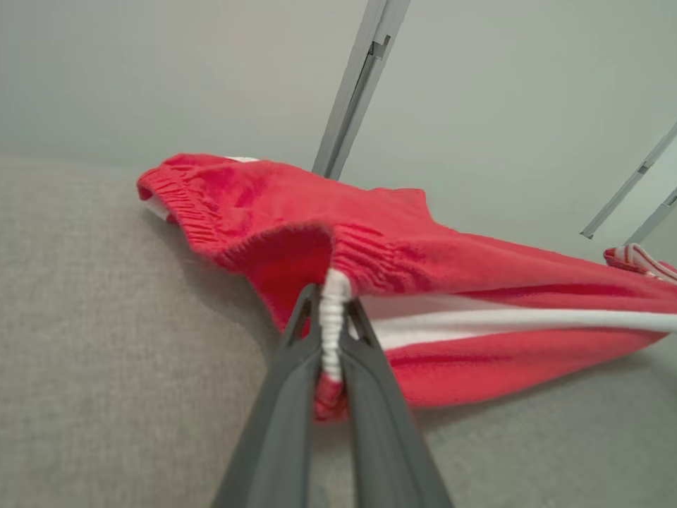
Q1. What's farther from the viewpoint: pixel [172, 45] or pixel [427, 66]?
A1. pixel [427, 66]

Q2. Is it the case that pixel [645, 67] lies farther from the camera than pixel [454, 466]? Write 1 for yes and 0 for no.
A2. 1

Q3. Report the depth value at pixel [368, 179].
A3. 657 mm

